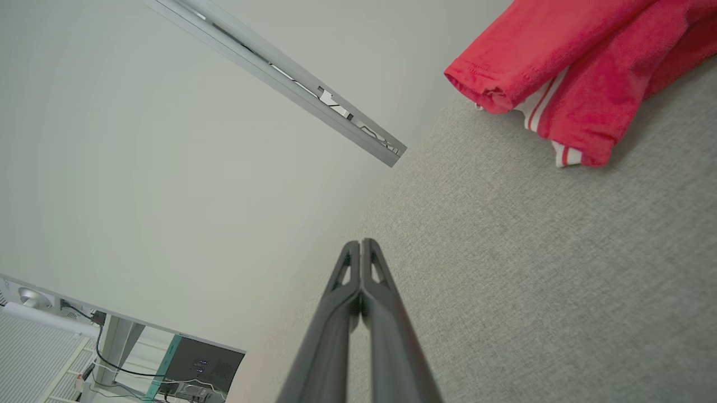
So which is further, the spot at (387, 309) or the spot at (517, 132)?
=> the spot at (517, 132)
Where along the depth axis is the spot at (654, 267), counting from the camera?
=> approximately 4.6 in
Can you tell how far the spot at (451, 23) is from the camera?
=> approximately 22.2 in
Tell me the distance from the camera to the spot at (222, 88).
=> approximately 23.7 in
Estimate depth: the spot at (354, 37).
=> approximately 22.5 in
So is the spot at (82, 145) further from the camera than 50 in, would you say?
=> no
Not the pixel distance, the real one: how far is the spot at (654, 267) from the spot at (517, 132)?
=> approximately 5.4 in
